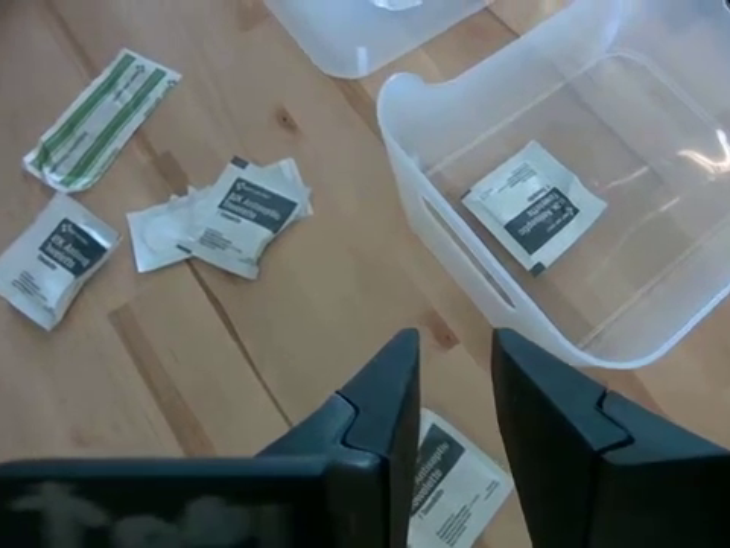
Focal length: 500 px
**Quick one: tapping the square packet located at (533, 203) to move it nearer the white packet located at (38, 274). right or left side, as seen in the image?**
right

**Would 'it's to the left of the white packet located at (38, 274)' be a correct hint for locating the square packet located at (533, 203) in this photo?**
no

